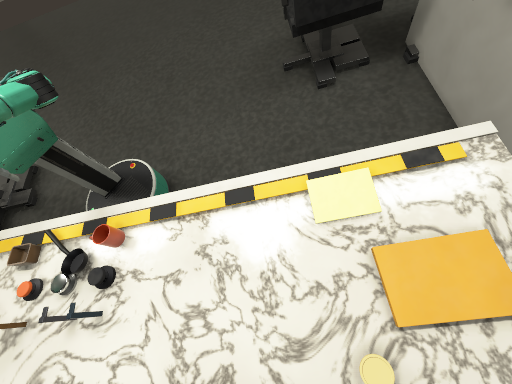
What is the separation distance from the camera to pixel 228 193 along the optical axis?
0.94 meters

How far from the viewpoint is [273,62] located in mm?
2301

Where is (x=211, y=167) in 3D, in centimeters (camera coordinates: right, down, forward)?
(-36.8, -20.3, 197.4)

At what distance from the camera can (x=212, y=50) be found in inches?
102.44

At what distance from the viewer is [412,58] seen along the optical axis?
188.9 centimetres

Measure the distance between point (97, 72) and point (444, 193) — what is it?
146.00 inches

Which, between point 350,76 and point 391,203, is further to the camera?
point 350,76

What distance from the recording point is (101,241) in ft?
3.15

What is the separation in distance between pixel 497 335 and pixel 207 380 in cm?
80.3

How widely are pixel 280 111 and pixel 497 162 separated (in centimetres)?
150.9

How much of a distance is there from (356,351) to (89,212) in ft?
3.86

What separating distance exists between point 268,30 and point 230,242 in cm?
250.6

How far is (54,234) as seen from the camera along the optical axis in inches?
41.98

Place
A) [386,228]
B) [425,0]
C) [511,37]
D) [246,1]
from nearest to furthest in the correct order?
[386,228]
[511,37]
[425,0]
[246,1]

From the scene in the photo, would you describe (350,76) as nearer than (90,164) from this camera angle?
No

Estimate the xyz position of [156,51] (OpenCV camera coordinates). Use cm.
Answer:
(-118.9, -168.0, 285.0)

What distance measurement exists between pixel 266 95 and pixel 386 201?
165.3cm

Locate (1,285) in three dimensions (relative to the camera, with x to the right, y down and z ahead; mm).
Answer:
(-1123, 412, 1052)

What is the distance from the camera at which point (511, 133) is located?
1251 millimetres

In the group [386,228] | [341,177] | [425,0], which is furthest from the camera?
[425,0]

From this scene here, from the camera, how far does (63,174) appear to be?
1.45m

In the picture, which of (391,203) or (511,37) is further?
(511,37)

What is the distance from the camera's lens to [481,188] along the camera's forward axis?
75.8 centimetres
